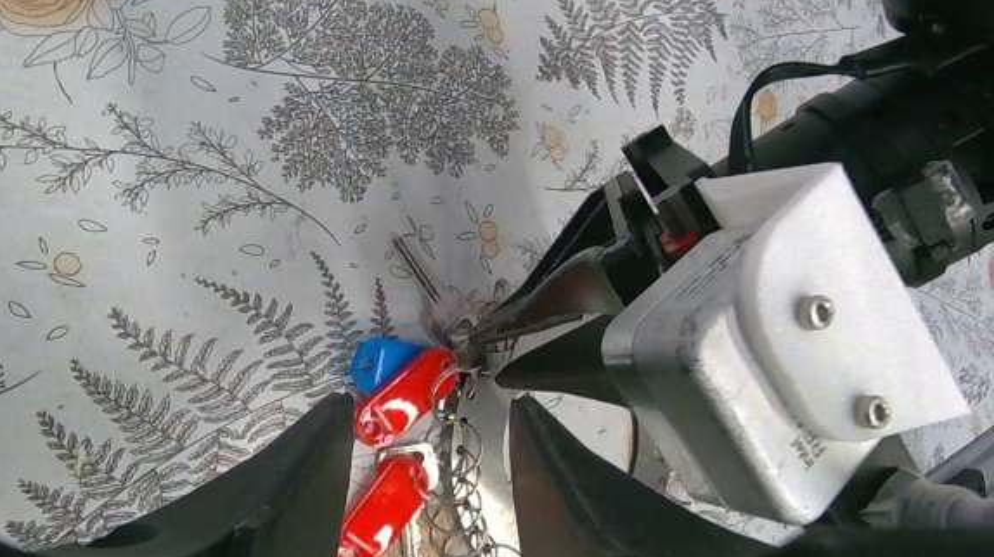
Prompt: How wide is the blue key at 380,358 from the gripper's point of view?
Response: about 2.3 cm

